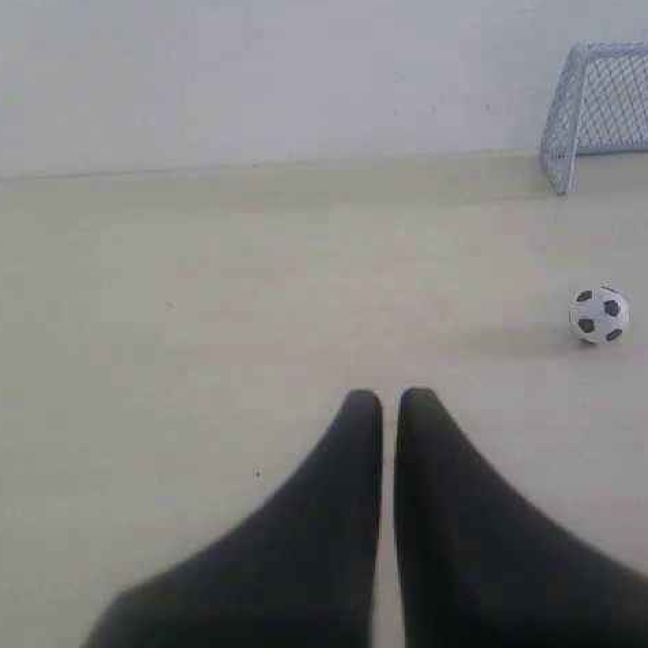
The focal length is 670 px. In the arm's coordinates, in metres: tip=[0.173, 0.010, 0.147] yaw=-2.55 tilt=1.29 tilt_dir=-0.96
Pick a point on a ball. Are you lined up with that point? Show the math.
Ball: at (597, 313)
Spot straight below the gripper: below the image
Error right in the image ≈ 0.113 m
Error up in the image ≈ 0.237 m
Image right, in the arm's axes = (cos(yaw), sin(yaw)) = (cos(-2.55), sin(-2.55)) = (-0.830, -0.558)
Image up, in the arm's axes = (-sin(yaw), cos(yaw)) = (0.558, -0.830)
Move = error right * image right + error up * image up = 0.113 * (-0.830, -0.558) + 0.237 * (0.558, -0.830) = (0.038, -0.260) m
New position = tip + move = (0.173, 0.010) + (0.038, -0.260) = (0.211, -0.250) m
Length of the move = sqrt(0.038^2 + (-0.260)^2) = 0.263 m
Lined up (within 0.02 m)? 0.263 >= 0.02, so no
